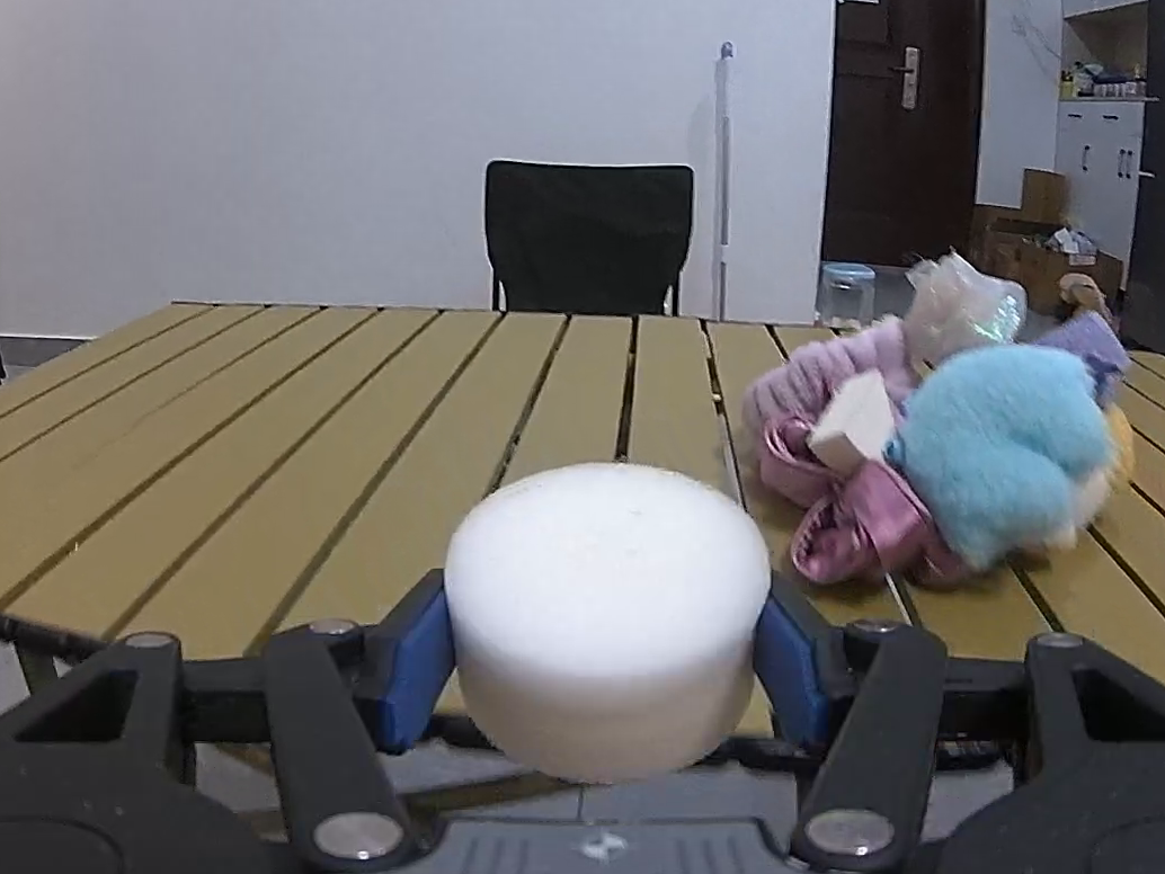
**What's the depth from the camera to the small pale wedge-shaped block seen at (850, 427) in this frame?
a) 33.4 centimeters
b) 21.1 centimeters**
a

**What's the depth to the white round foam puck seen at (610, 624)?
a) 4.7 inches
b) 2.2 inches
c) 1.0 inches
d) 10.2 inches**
a

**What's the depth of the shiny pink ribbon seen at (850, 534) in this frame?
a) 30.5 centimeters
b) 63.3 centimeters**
a

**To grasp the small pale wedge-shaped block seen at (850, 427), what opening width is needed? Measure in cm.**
3.0 centimeters

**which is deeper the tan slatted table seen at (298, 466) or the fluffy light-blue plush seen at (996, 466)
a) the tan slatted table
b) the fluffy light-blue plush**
a

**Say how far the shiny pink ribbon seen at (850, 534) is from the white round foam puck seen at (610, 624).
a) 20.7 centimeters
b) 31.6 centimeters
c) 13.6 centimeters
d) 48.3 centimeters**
a

